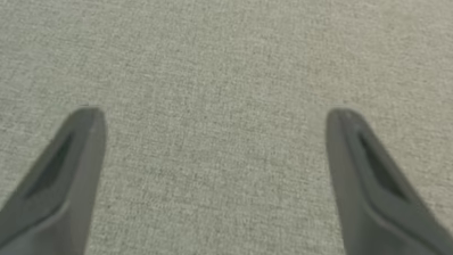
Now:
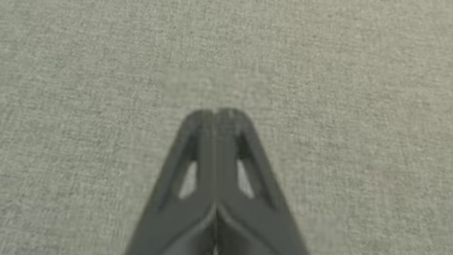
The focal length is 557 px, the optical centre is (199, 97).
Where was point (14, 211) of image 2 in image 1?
out of view
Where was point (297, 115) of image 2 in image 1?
[306, 214]
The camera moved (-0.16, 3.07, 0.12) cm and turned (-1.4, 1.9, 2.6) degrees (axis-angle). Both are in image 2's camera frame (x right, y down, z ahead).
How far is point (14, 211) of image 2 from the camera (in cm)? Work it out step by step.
Match in image 1: out of view, so can't triangulate
Depth by eye ~ 17.0 cm
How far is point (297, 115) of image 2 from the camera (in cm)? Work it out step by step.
Match in image 1: (306, 214)
Lens distortion: small
Corrected for the turn = (306, 214) rotated by (1.4, -1.9, -2.6) degrees = (291, 195)
Disparity in y = 195 - 115 = 80 px
Pixels from centre = 195 - 97 = 98 px
Depth = (focal length * move down - pixels from centre * move ahead) / disparity = (557 * 3.07 - 98 * 0.12) / 80 = (1709.99 - 11.76) / 80 = 1698.23 / 80 = 21.2 cm
